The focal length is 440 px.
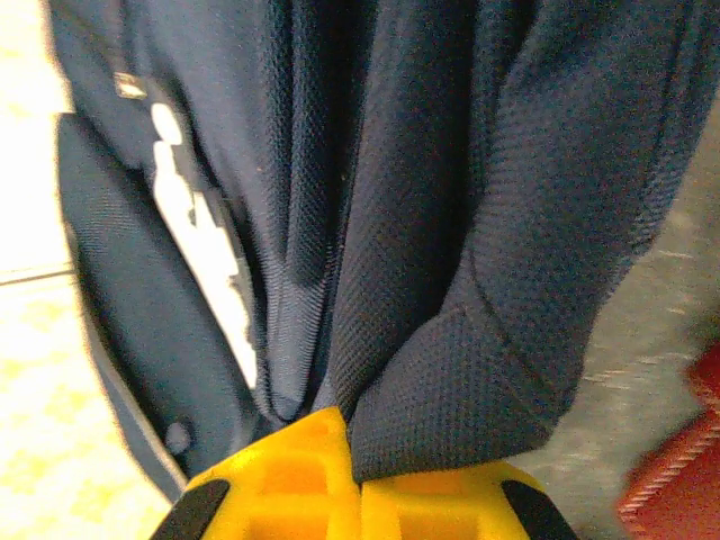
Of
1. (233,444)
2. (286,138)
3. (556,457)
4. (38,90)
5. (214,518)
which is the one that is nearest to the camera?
(214,518)

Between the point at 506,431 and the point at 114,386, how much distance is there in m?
0.265

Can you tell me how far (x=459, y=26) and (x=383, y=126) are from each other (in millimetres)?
18

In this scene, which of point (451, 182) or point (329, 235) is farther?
point (329, 235)

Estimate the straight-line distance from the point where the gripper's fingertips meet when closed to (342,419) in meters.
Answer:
0.017

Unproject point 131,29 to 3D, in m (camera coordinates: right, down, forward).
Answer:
(-0.096, -0.097, 0.178)

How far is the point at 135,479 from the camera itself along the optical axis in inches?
24.96

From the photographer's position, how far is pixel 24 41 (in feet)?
1.122

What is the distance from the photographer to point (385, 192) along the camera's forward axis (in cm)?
6.8

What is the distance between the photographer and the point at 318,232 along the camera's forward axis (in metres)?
0.106

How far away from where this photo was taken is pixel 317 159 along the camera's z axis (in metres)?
0.098

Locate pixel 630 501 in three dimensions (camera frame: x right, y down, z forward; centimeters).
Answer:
(7.1, 6.3, 11.7)

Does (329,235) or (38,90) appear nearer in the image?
(329,235)

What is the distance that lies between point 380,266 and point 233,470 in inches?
1.51

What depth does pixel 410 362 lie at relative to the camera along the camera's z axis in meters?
0.067

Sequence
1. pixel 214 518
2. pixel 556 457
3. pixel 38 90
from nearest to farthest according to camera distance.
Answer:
pixel 214 518 < pixel 556 457 < pixel 38 90

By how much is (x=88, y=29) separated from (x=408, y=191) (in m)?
0.223

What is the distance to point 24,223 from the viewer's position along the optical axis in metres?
0.549

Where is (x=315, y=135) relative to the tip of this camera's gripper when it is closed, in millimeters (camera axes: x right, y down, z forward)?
(-11, -64, 3)

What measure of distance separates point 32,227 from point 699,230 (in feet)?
2.265

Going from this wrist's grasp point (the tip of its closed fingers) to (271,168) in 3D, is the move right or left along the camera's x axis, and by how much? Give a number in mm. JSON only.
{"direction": "left", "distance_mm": 22}

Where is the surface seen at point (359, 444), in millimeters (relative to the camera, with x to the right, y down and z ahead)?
(-1, 28, 69)

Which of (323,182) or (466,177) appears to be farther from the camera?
(323,182)

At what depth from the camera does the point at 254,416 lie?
0.195m

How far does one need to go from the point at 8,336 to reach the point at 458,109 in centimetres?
78.0

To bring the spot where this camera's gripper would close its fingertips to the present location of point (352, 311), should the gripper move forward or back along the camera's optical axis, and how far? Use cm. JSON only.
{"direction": "back", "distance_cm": 2.1}

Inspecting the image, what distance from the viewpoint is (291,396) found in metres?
0.149
